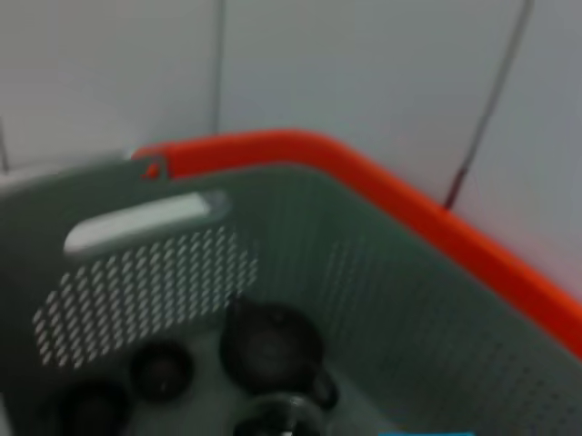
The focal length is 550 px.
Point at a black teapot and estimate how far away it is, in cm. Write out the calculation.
Location: (271, 345)
Endpoints: (221, 338), (322, 360)
Size in pixels = √((322 - 221)² + (360 - 338)²) = 103 px
True size ≈ 8.1 cm
Depth = focal length × true size / size in pixels = 550 × 8.1 / 103 = 43.3 cm
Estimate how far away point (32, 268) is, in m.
0.314
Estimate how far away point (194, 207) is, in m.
0.598
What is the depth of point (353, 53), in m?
0.448
